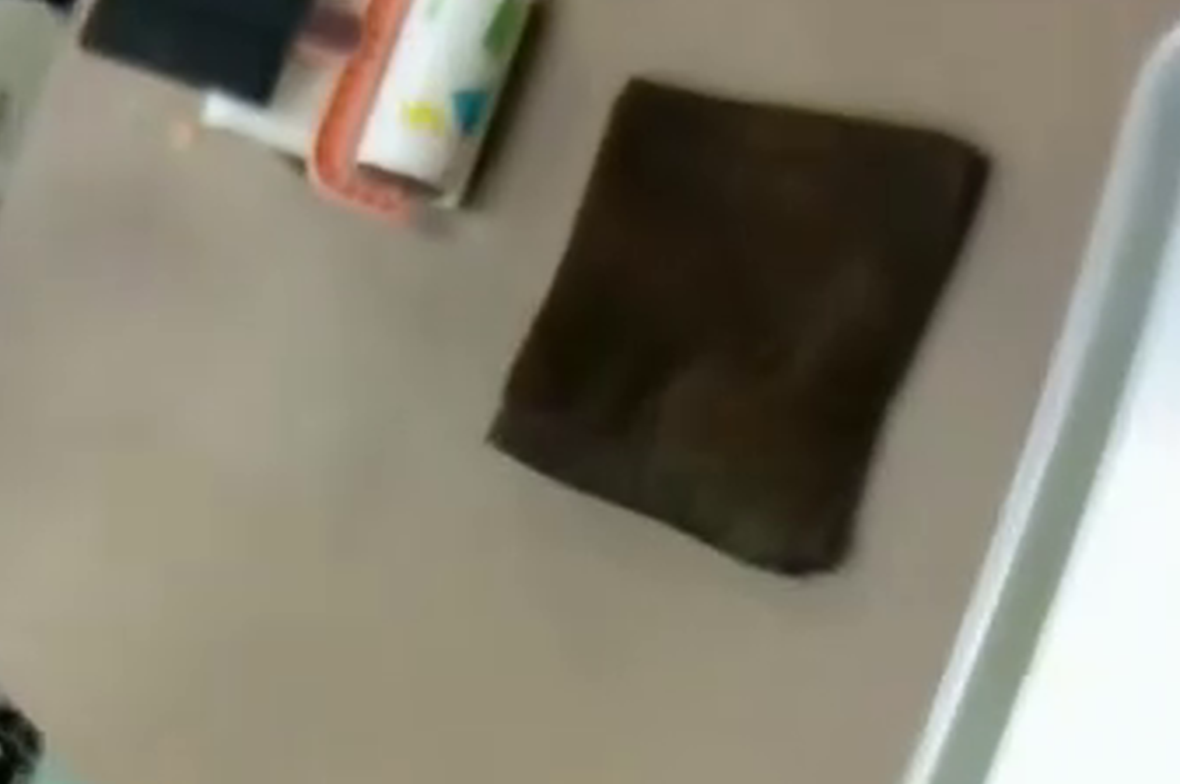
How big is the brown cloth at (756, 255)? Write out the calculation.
True size ≈ 15.4 cm
Opposite edges: (658, 517), (810, 114)
Size in the image = √((810 - 658)² + (517 - 114)²) = 431 px
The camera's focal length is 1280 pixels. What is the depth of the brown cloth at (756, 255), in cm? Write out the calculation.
Depth = focal length · true size / size in the image = 1280 · 15.4 / 431 = 45.7 cm
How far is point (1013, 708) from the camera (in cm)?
36.4
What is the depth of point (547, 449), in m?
0.47
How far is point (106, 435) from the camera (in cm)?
69.6
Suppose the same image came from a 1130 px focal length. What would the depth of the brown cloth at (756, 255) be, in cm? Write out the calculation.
Depth = focal length · true size / size in the image = 1130 · 15.4 / 431 = 40.4 cm
